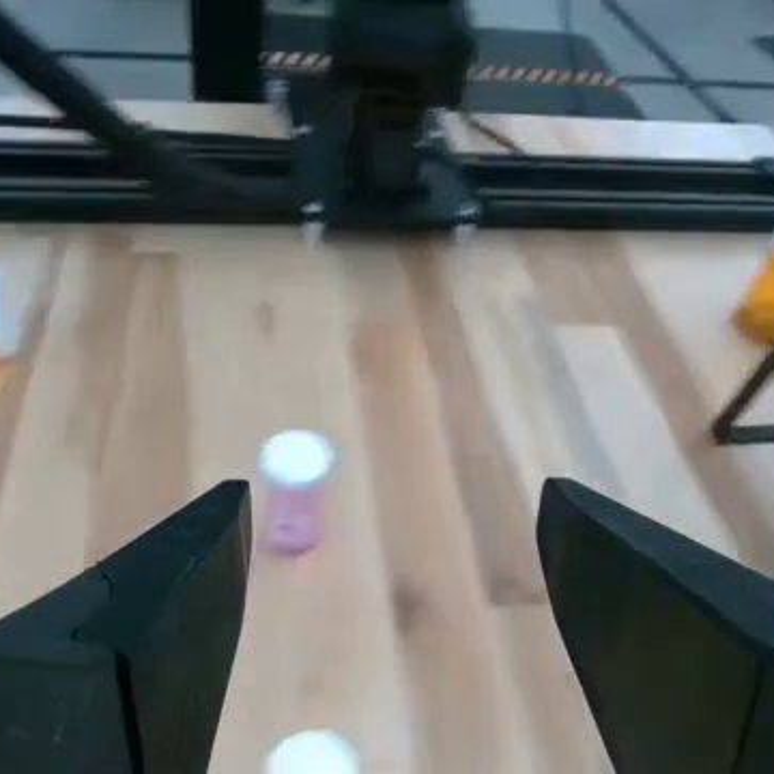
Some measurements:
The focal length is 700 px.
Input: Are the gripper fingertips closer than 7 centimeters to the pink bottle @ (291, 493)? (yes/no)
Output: No.
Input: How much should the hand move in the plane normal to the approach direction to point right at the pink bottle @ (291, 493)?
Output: 2.8 centimeters left, then 8.2 centimeters down.
